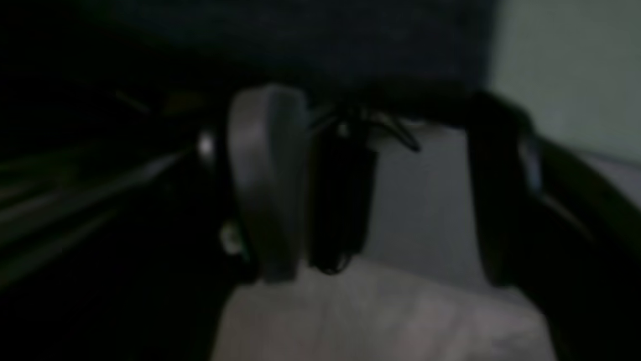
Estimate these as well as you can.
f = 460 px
[request] What's the z-distance of the spot at (200, 49) from the camera in centimetres? Leave out the unit.
[reply] 13.2
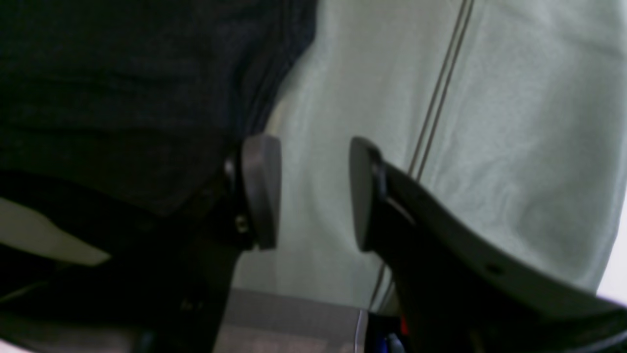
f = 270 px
[request] What's the z-distance of the spot at (583, 58) from the camera in centimetres? Leave out the unit.
[reply] 21.2
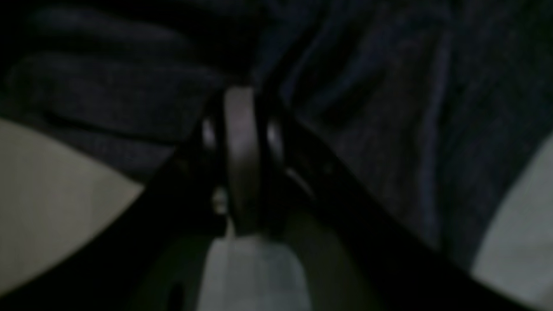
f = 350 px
[request] What's the z-distance of the spot at (372, 41) from the camera in centimetres? Leave out the unit.
[reply] 10.4
